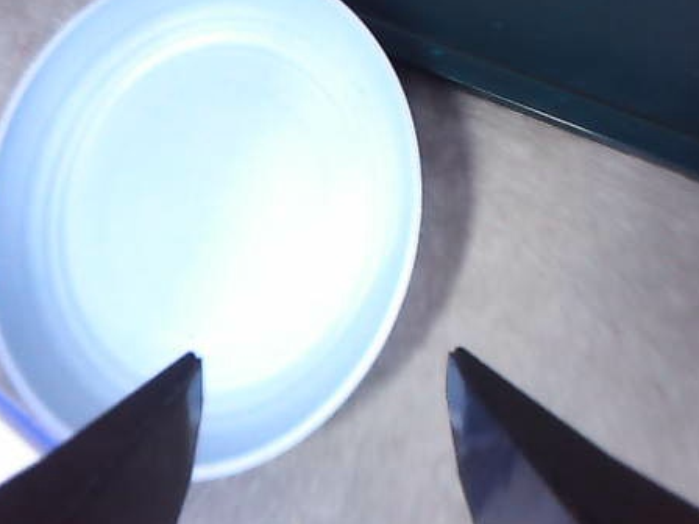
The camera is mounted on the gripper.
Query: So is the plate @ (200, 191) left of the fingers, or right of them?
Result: Left.
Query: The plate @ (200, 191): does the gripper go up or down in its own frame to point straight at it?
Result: Down.
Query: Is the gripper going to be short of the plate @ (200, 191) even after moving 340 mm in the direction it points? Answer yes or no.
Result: No.
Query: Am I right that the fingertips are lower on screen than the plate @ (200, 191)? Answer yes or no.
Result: Yes.
